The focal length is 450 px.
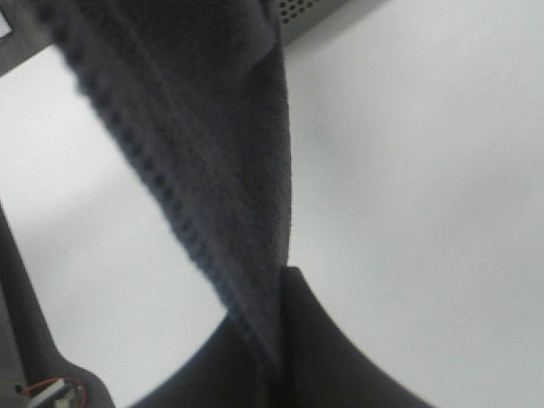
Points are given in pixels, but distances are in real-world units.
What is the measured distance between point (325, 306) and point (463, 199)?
0.144 m

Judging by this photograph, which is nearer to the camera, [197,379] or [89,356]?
[197,379]

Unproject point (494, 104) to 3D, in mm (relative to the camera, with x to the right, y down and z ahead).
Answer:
(201, -89, 406)

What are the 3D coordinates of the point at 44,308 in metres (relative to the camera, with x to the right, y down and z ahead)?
(-0.214, 0.098, 0.433)

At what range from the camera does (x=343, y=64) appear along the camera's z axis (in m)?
0.475

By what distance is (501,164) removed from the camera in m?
0.380

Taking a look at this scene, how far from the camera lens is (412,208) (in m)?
0.384

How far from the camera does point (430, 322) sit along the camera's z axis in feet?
1.119

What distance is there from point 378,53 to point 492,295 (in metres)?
0.266

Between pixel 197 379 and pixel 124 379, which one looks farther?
pixel 124 379

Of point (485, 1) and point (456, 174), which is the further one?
point (485, 1)

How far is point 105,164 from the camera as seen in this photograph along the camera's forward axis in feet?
1.627

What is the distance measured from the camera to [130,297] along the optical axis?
0.414 m

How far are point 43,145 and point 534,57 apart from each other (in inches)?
20.87

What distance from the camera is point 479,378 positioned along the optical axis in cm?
31.8

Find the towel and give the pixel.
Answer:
[199, 118]

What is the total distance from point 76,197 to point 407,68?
0.372 meters

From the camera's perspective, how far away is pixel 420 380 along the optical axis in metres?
0.327
